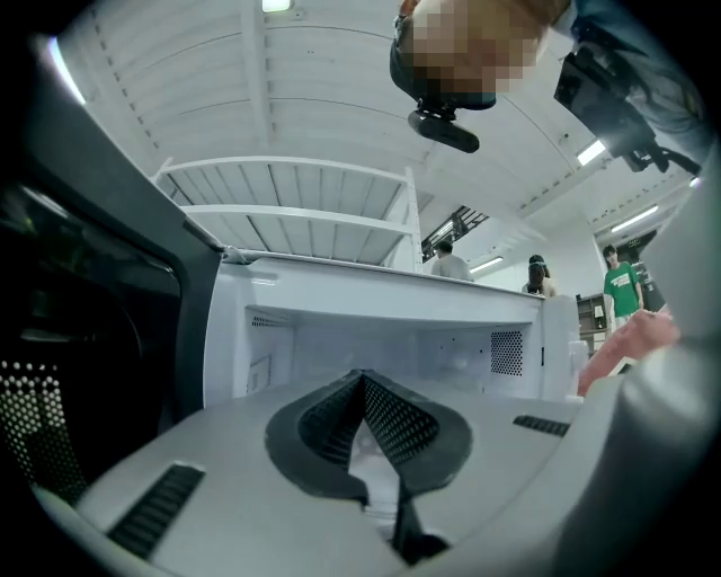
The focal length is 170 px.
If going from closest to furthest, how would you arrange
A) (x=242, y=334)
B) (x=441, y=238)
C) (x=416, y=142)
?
(x=242, y=334)
(x=416, y=142)
(x=441, y=238)

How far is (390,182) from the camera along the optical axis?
101.9cm

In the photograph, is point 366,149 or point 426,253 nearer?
point 366,149

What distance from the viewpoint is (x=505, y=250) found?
330.0 centimetres

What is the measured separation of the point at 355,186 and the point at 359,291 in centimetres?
121.4

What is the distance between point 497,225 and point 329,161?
3.326m

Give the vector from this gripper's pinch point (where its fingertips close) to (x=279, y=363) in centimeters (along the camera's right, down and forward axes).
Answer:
(-15.0, 7.8, 15.7)

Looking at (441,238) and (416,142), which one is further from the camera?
(441,238)

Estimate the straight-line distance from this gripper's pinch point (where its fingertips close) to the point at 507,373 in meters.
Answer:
0.193

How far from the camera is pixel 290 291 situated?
0.297ft

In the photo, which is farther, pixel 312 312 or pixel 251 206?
pixel 251 206

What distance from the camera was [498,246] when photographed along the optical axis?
3308 mm

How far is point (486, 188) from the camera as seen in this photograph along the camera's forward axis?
191.7 cm

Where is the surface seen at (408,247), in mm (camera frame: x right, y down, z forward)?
(291, -255, 1011)

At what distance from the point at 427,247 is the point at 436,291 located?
5.725 meters

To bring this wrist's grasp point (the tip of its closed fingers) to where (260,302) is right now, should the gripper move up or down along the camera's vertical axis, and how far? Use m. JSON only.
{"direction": "up", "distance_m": 0.046}

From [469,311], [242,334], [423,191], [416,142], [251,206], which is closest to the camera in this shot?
[242,334]

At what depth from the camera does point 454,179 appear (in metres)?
1.862

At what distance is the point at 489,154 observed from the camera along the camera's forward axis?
141.6 cm

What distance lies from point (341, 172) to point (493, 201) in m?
2.423

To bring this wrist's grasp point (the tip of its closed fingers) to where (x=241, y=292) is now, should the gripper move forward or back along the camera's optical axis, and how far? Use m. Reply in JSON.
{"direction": "back", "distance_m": 0.026}

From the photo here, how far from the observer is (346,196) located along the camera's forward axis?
46.71 inches

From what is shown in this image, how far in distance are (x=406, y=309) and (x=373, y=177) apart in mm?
1158

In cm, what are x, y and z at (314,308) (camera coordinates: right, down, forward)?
(-2.6, 1.1, 9.2)

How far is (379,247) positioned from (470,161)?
182.6 cm

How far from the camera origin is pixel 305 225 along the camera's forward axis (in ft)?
2.963

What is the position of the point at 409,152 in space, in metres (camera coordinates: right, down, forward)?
(0.566, -1.592, 1.637)
